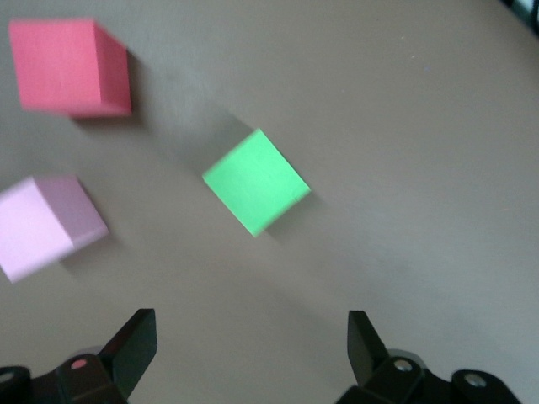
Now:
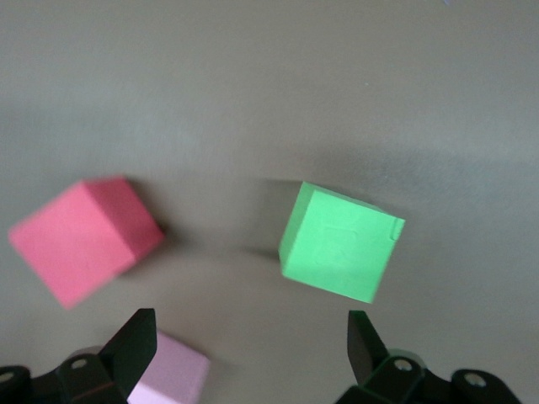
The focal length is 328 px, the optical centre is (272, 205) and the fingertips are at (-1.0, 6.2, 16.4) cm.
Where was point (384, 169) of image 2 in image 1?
[320, 158]
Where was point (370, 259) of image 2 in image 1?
[270, 202]
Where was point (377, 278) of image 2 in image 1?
[268, 218]
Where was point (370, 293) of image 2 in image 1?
[258, 227]
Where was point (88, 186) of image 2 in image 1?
[96, 29]
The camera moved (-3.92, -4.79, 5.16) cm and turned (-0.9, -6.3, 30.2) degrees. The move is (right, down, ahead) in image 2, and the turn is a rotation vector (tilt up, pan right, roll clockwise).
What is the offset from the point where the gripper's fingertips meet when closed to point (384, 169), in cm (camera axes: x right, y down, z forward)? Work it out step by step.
Match in image 1: (320, 158)
Lens distortion: small
Corrected for the turn = (320, 158) rotated by (0.9, 6.3, -30.2) degrees = (324, 125)
Parallax in x = 324 − 384 = -60 px
Pixels from centre = 324 − 272 = 52 px
Depth = (focal length × move right − pixels from centre × move ahead) ÷ parallax = (328 × (-3.92) − 52 × 5.16) ÷ (-60) = (-1285.76 − 268.32) ÷ (-60) = -1554.08 ÷ (-60) = 25.9 cm
Right of the camera = (x − centre x) × depth ÷ focal length = (384 − 272) × 25.9 ÷ 328 = 8.8 cm
Down from the camera = (y − centre y) × depth ÷ focal length = (169 − 205) × 25.9 ÷ 328 = -2.8 cm
Offset = (right, down, depth) − fingertips = (8.8, -2.8, 25.9) − (-1.0, 6.2, 16.4) = (9.8, -9.0, 9.5) cm
Is that point where the fingertips would close? no
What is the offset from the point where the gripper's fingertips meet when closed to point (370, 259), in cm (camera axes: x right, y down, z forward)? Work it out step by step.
Match in image 1: (270, 202)
Lens distortion: small
Corrected for the turn = (270, 202) rotated by (0.9, 6.3, -30.2) degrees = (302, 189)
Parallax in y = 189 − 259 = -70 px
Pixels from centre = 189 − 205 = -16 px
Depth = (focal length × move down − pixels from centre × move ahead) ÷ parallax = (328 × (-4.79) − (-16) × 5.16) ÷ (-70) = (-1571.12 − (-82.56)) ÷ (-70) = -1488.56 ÷ (-70) = 21.3 cm
Right of the camera = (x − centre x) × depth ÷ focal length = (370 − 272) × 21.3 ÷ 328 = 6.4 cm
Down from the camera = (y − centre y) × depth ÷ focal length = (259 − 205) × 21.3 ÷ 328 = 3.5 cm
Offset = (right, down, depth) − fingertips = (6.4, 3.5, 21.3) − (-1.0, 6.2, 16.4) = (7.4, -2.7, 4.9) cm
Is that point where the fingertips would close? no
